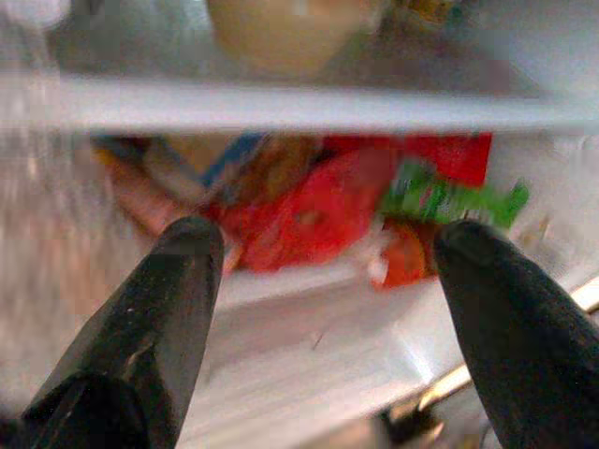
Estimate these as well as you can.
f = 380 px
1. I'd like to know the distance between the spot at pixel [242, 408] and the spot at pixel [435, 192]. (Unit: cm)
41.4 cm
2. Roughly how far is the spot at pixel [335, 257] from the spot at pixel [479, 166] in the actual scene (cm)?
19.1 cm
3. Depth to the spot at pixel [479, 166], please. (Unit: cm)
42.6 cm
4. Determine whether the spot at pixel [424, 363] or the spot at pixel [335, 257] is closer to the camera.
the spot at pixel [335, 257]
